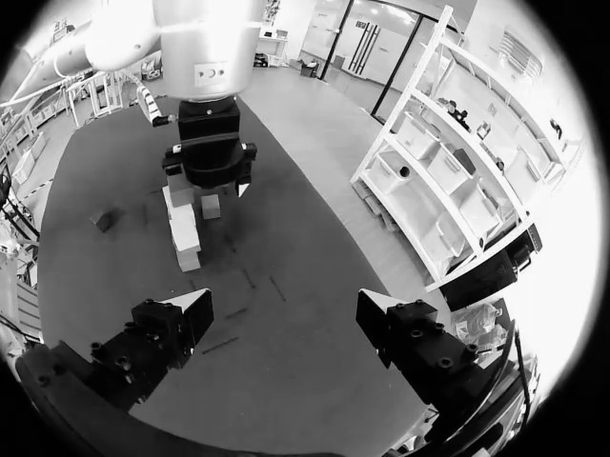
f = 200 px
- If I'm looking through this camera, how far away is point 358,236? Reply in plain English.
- Depth: 52.9 inches.
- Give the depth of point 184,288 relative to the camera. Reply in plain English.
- Roughly 10.1 inches.
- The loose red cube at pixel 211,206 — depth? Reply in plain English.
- 12.5 inches.
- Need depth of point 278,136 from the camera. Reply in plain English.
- It's about 68.5 inches away.
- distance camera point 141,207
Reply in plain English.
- Around 11.9 inches.
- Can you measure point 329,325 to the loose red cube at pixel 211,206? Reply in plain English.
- Roughly 10.7 inches.
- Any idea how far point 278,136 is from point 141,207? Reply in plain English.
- Looks like 64.2 inches.
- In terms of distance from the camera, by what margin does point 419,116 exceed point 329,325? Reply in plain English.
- Close to 31.4 inches.
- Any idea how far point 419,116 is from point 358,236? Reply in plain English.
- I get 39.4 inches.
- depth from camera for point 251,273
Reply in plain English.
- I'd estimate 11.8 inches.
